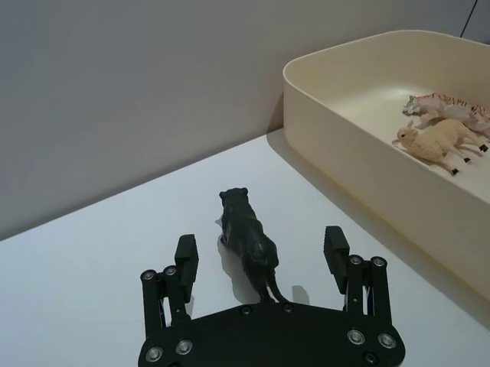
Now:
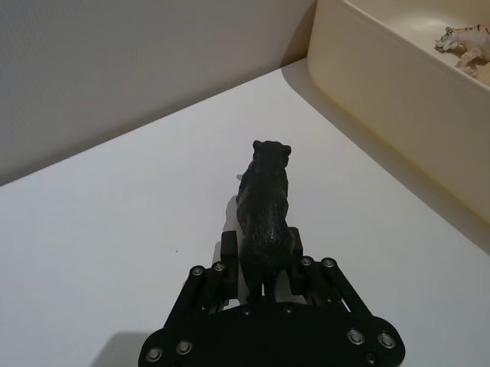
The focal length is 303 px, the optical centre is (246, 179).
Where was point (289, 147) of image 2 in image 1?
[245, 188]
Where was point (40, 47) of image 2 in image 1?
[84, 130]
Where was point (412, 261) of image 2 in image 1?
hidden
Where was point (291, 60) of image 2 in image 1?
[275, 127]
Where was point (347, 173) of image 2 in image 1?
[307, 213]
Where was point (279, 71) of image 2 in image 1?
[264, 137]
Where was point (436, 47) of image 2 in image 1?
[403, 112]
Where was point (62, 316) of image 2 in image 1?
[77, 301]
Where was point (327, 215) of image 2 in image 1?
[284, 244]
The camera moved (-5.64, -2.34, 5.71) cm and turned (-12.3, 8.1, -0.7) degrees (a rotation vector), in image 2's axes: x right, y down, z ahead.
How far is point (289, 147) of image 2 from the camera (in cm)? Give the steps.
Same point in image 1: (245, 188)
Lens distortion: small
With the camera's turn undone = (245, 188) rotated by (12.3, -8.1, 0.7) degrees = (202, 122)
Shift in x = 202 - 289 = -87 px
Pixels from centre = 202 - 246 = -44 px
Depth = (focal length * move right - pixels from centre * move ahead) / shift = (303 * (-5.64) - (-44) * 5.71) / (-87) = (-1708.92 - (-251.24)) / (-87) = -1457.68 / (-87) = 16.8 cm
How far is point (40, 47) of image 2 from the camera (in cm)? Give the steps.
Same point in image 1: (84, 130)
Lens distortion: small
With the camera's turn undone = (84, 130) rotated by (12.3, -8.1, 0.7) degrees = (12, 48)
Shift in x = 12 - 40 = -28 px
Pixels from centre = 12 - 246 = -234 px
Depth = (focal length * move right - pixels from centre * move ahead) / shift = (303 * (-5.64) - (-234) * 5.71) / (-28) = (-1708.92 - (-1336.14)) / (-28) = -372.78 / (-28) = 13.3 cm
